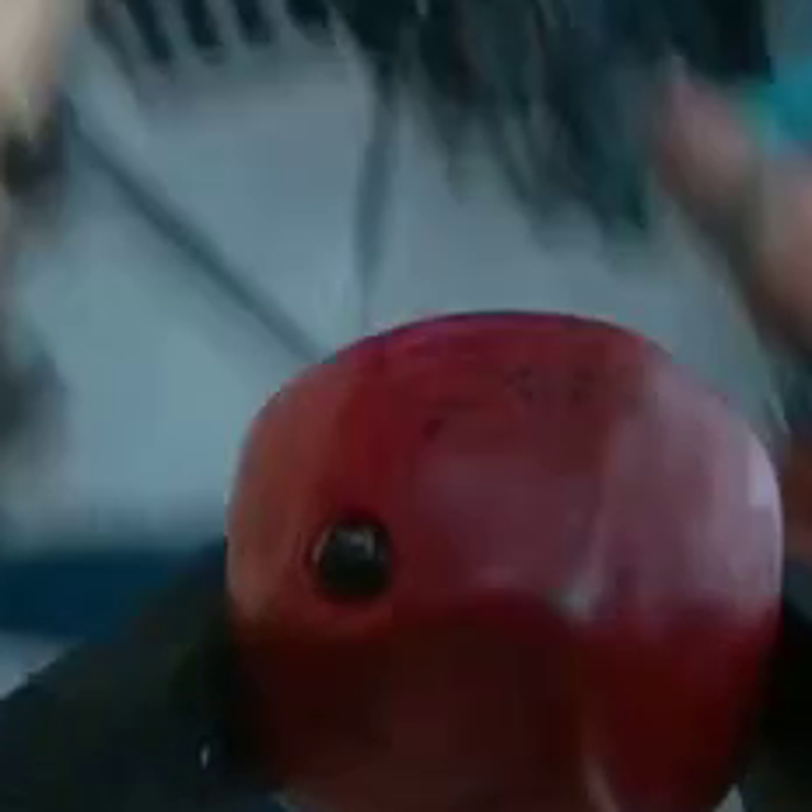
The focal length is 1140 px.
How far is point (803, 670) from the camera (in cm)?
8.4
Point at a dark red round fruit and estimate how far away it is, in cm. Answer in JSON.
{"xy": [505, 593], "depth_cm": 7.5}
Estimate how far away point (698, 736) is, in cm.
8.0
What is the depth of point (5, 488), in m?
0.493
